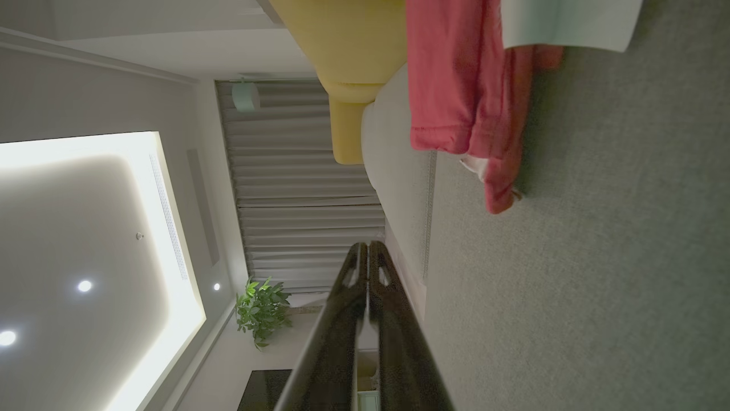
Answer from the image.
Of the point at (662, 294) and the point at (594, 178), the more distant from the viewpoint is the point at (594, 178).
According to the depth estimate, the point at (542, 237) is 16.3 cm from the camera.
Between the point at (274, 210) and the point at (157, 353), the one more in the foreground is the point at (157, 353).
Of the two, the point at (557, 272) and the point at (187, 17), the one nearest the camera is the point at (557, 272).
